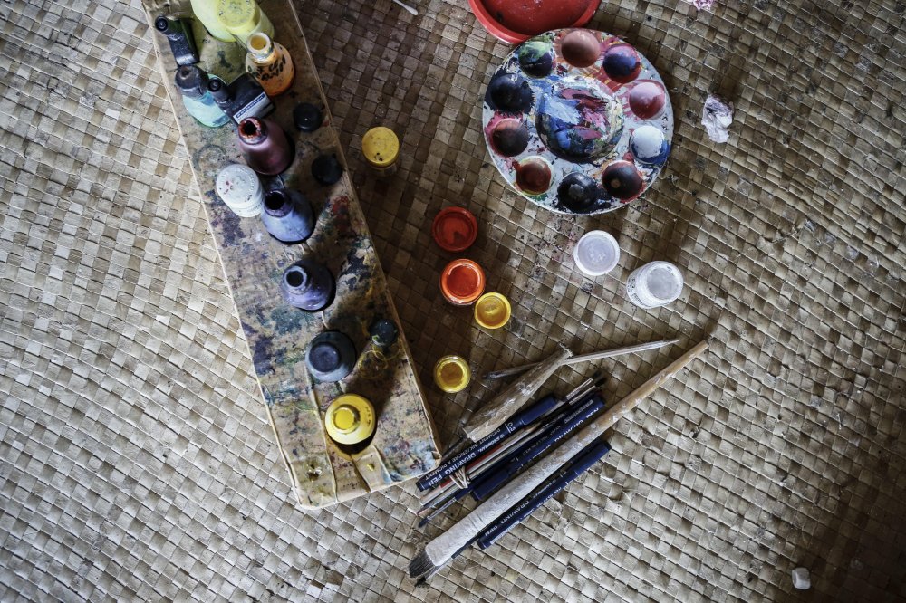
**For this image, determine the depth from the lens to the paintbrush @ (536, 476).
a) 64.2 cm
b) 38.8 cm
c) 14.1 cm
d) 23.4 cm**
a)

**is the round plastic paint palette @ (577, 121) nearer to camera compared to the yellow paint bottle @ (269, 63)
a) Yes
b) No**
b)

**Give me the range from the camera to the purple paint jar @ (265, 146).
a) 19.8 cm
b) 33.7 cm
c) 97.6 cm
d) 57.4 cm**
d)

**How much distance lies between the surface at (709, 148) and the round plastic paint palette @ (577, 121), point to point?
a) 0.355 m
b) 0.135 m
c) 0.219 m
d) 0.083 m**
b)

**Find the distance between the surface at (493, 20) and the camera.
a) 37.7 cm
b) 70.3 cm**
b)

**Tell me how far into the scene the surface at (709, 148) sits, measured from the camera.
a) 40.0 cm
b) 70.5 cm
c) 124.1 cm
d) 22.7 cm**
b)

